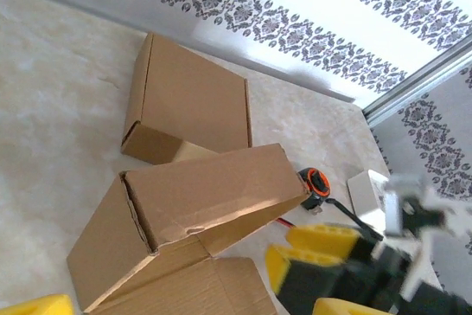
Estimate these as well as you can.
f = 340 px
Operator: does the small cardboard box at pixel (188,111) fall within 20 cm of gripper tips
Robot: No
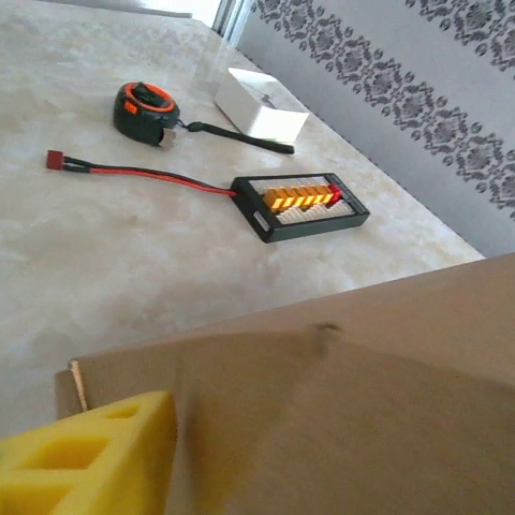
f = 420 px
Operator: does the box at pixel (263,109) fall within 20 cm of gripper tips
Robot: No
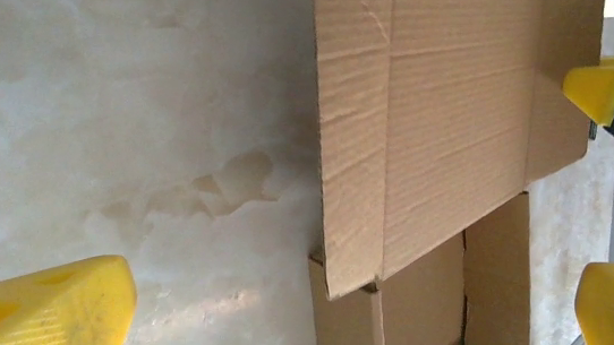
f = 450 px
Operator: does the brown corrugated cardboard box at pixel (453,28) fall within 20 cm of gripper tips
Robot: Yes
